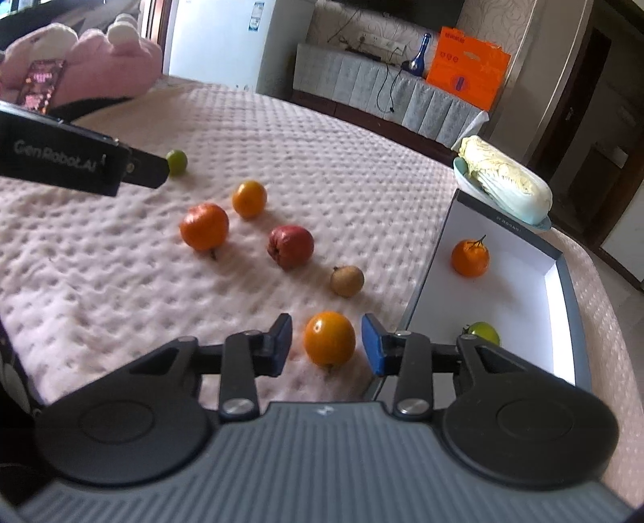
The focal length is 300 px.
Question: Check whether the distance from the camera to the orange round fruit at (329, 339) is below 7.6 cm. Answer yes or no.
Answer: no

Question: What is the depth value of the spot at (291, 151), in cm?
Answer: Estimated at 39.2 cm.

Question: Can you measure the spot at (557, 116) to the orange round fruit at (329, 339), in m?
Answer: Roughly 2.319 m in a straight line.

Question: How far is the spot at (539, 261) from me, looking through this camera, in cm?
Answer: The spot at (539, 261) sits about 32.4 cm away.

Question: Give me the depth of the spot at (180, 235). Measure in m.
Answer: 0.229 m from the camera.

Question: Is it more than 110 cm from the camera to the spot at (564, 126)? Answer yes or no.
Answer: yes

